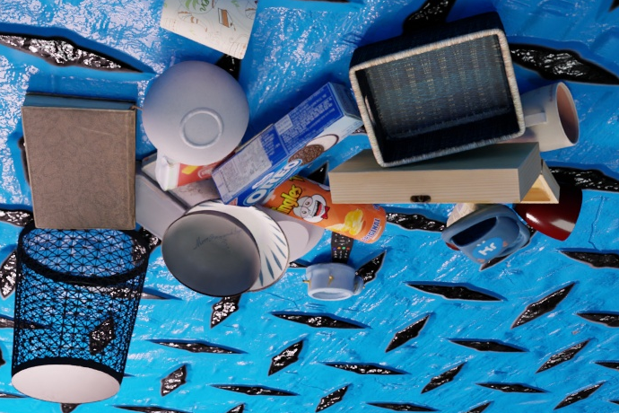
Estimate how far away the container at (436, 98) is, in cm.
100.7
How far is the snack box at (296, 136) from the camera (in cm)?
110.7
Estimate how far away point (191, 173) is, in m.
1.118
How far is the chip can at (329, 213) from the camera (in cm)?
126.0
